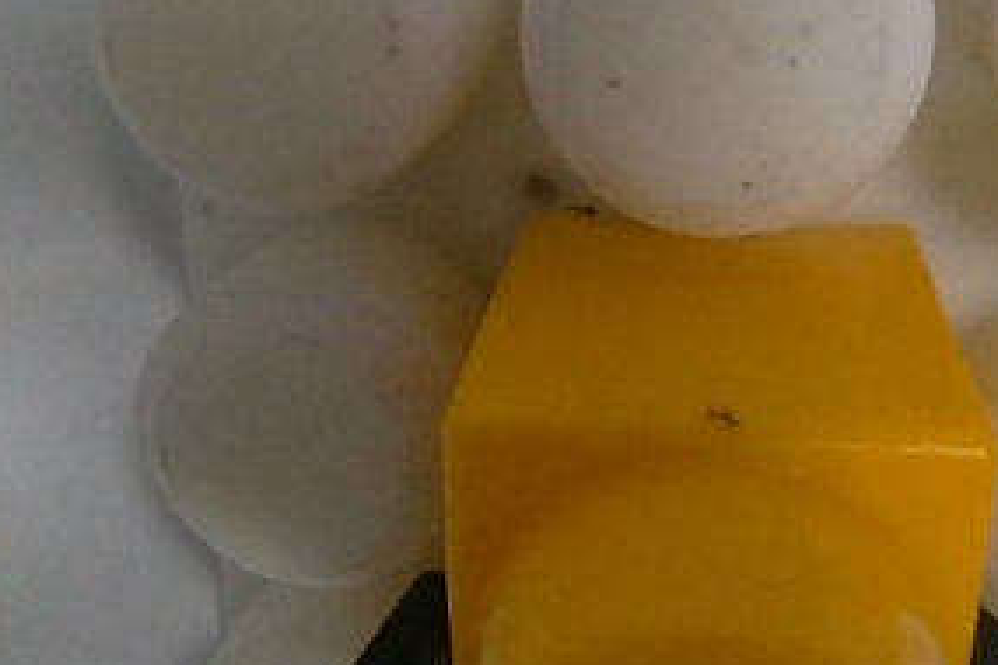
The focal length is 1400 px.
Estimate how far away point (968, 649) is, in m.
0.081
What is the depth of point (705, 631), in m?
0.064
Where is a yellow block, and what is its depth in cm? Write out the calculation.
Position in the image: (719, 446)
Edges: (453, 635), (967, 644)
Size in the image = √((967 - 453)² + (644 - 635)²) = 514 px
Physical size ≈ 2.9 cm
Distance from the camera = focal length × physical size / size in the image = 1400 × 2.9 / 514 = 7.9 cm
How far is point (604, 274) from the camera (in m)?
0.092
